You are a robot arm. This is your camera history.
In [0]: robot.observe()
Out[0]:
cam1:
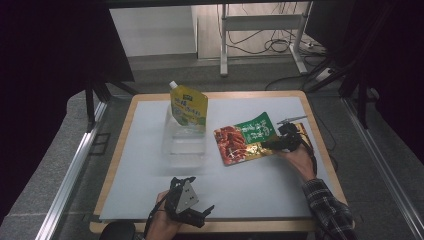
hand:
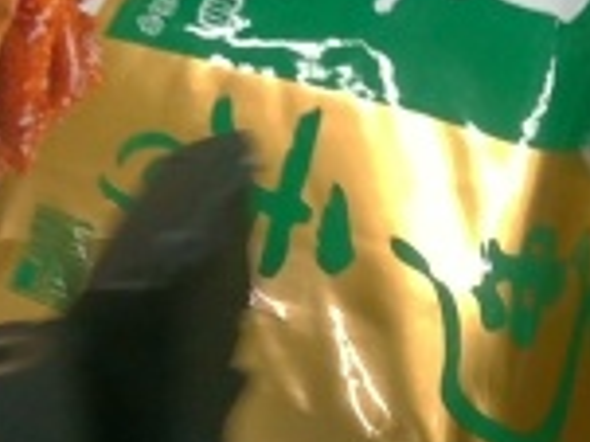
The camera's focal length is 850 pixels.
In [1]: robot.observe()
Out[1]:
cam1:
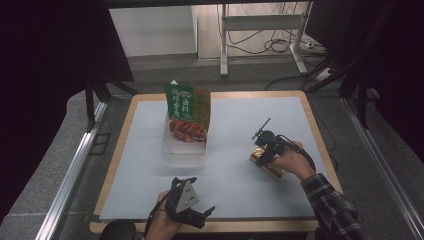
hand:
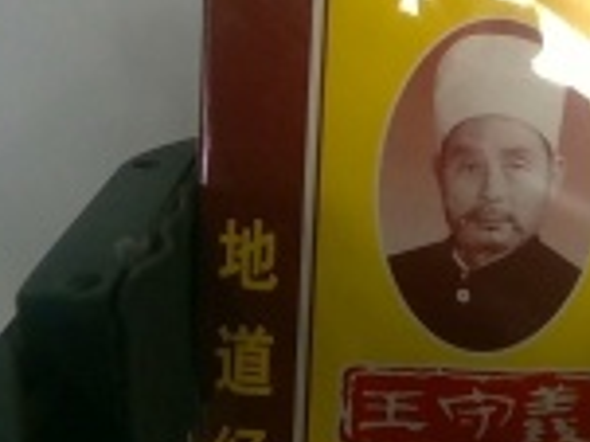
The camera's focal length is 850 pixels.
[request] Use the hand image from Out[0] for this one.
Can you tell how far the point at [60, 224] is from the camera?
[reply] About 14.2 cm
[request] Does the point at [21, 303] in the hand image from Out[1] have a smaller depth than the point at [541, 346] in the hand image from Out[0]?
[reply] Yep
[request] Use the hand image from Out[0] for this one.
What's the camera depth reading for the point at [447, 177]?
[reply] About 11.9 cm
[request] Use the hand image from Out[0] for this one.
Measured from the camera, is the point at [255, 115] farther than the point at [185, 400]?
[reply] Yep
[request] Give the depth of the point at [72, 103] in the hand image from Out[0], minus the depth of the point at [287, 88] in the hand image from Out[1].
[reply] 6.5 cm
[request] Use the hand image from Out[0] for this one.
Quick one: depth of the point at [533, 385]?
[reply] About 10.9 cm
